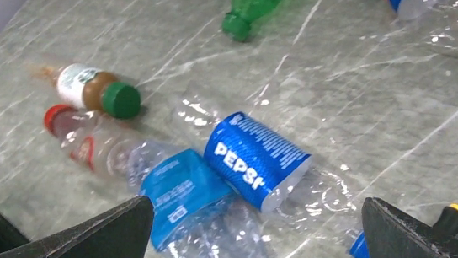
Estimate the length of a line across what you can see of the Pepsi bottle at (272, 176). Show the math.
Physical size ≈ 6.3 cm
Edges: (254, 205), (293, 143)
Apparent size = √((293 − 254)² + (205 − 143)²) = 73 px
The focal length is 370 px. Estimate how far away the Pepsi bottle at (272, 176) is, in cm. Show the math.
Depth = focal length × physical size / apparent size = 370 × 6.3 / 73 = 31.9 cm
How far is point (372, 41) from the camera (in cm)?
37.3
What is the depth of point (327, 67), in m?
0.378
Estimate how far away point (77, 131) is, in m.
0.385
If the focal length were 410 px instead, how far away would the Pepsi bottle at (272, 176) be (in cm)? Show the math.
Depth = focal length × physical size / apparent size = 410 × 6.3 / 73 = 35.4 cm
